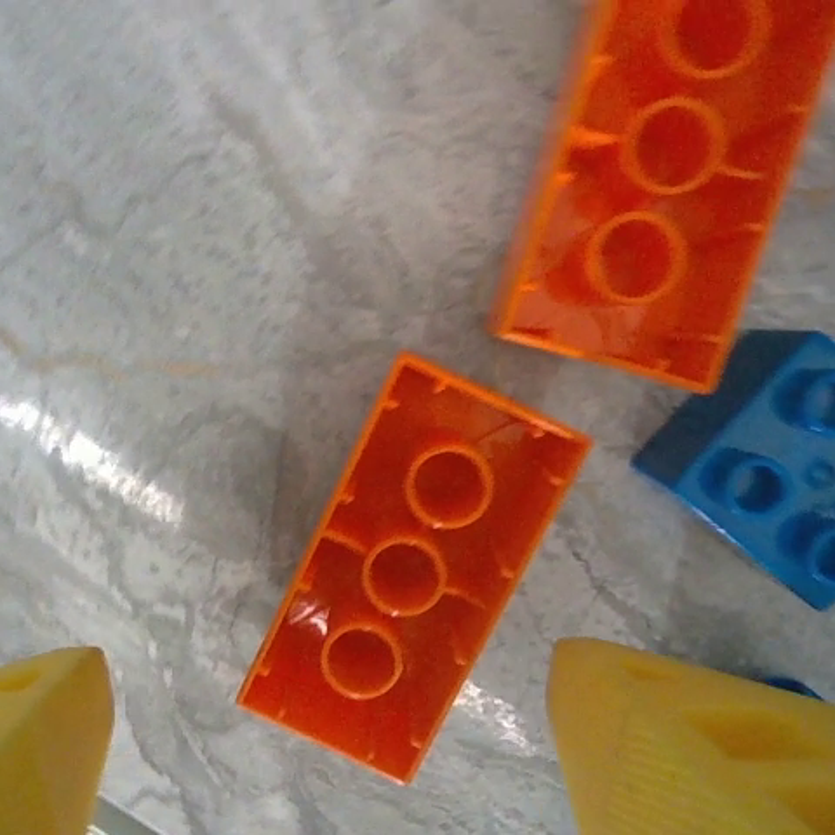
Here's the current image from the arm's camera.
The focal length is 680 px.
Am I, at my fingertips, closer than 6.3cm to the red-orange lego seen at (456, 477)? Yes
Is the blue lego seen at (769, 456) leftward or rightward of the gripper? The blue lego seen at (769, 456) lies to the gripper's right.
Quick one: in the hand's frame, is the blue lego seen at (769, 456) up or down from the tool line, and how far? The TCP, moving up or down in the end effector's frame to center on the blue lego seen at (769, 456), needs to go 2.4cm up.
